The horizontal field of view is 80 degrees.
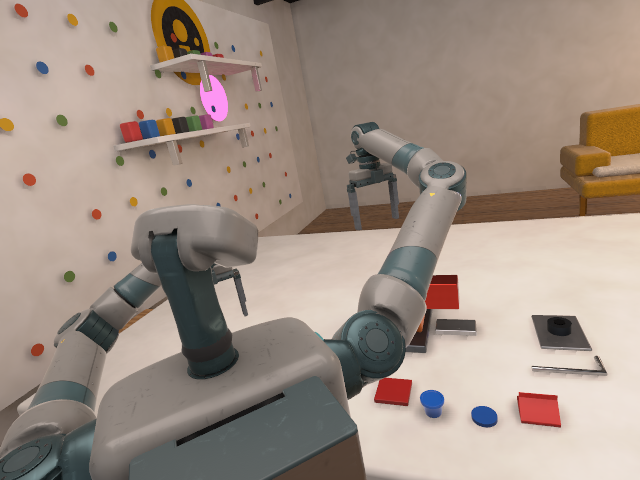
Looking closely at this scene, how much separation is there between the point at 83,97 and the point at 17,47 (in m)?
0.414

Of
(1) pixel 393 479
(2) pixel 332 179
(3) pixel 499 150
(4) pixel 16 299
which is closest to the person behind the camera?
(1) pixel 393 479

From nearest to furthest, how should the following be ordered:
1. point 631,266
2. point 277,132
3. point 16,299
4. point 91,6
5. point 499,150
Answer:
point 631,266 → point 16,299 → point 91,6 → point 277,132 → point 499,150

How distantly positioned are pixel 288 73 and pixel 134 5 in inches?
119.81

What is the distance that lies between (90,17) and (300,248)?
212.1 centimetres

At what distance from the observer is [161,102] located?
3141 mm

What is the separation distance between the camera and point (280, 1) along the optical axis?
18.403ft

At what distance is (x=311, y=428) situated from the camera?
1.199ft

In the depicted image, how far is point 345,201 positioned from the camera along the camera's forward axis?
674.6 centimetres

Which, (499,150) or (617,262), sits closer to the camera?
(617,262)

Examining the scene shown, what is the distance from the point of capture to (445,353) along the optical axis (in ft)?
4.211

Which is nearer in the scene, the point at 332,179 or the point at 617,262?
the point at 617,262

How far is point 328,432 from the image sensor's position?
357 millimetres

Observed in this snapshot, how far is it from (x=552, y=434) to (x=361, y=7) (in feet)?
19.983

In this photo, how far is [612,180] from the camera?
344.7 cm

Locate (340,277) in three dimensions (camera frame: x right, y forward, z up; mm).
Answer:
(110, 2030, -201)

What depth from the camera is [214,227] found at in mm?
437

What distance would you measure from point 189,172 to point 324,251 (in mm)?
1675

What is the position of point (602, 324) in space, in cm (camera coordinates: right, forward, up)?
(95.4, 128.1, -28.5)

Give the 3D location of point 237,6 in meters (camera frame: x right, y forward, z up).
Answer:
(-0.982, 4.515, 2.778)

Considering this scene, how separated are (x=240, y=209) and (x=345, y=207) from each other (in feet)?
9.713

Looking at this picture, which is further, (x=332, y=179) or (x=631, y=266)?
(x=332, y=179)

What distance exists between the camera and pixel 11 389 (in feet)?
6.656
